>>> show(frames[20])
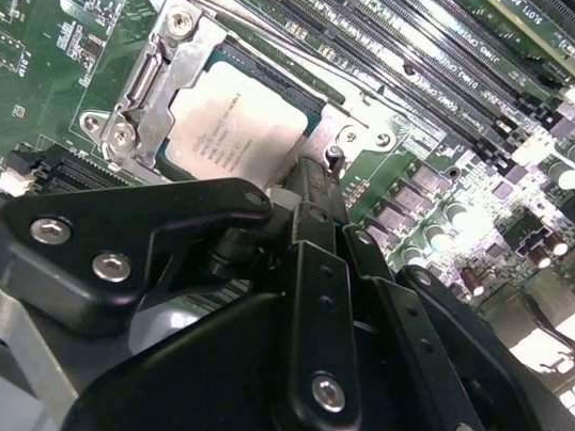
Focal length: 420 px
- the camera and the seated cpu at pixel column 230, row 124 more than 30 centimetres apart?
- no
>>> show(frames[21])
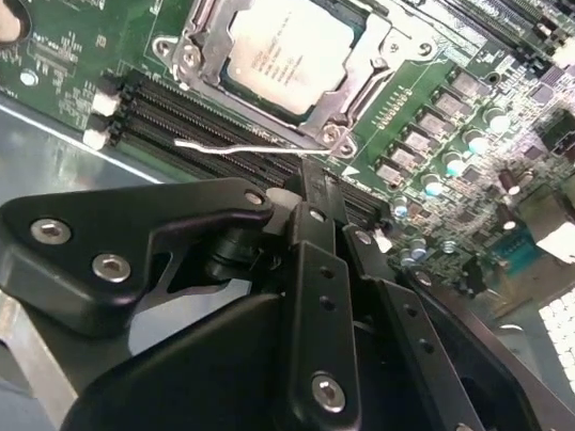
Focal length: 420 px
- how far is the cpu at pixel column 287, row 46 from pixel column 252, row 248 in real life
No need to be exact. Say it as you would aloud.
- ten centimetres
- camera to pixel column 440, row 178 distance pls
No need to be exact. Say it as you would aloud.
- twenty-one centimetres
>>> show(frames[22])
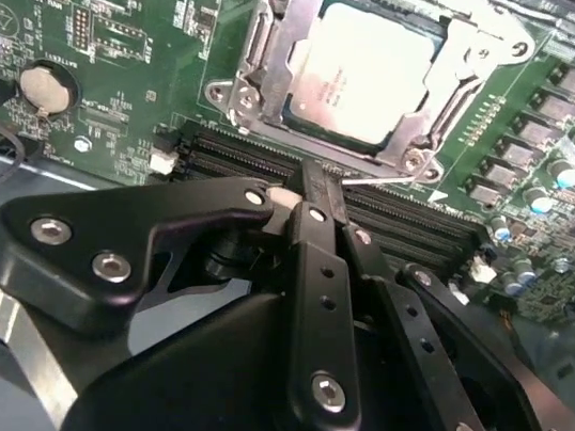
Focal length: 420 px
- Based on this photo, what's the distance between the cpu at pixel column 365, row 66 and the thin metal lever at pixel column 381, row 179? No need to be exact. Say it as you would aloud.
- five centimetres
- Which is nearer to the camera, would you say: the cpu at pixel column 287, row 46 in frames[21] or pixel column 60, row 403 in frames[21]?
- pixel column 60, row 403 in frames[21]
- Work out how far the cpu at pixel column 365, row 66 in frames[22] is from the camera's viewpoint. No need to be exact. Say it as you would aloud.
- fifteen centimetres
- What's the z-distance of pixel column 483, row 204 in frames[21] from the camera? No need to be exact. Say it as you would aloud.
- twenty-two centimetres
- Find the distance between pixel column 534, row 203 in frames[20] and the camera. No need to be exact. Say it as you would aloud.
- seventeen centimetres
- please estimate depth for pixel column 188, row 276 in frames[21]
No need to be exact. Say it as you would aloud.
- ten centimetres
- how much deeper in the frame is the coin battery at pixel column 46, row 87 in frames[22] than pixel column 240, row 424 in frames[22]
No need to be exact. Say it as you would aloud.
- eleven centimetres
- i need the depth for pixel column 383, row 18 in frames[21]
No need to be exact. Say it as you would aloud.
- sixteen centimetres
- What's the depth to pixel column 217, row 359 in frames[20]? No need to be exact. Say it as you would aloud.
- seven centimetres
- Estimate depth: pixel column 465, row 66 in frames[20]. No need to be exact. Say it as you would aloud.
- fourteen centimetres
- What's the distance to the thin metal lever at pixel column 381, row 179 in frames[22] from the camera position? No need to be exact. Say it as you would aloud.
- eighteen centimetres
